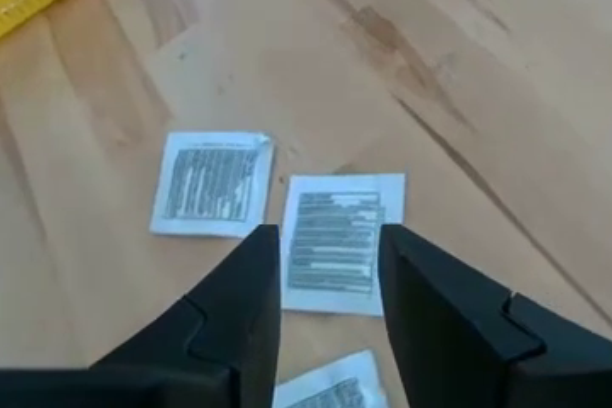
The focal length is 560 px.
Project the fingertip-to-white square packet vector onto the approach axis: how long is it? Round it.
10 cm
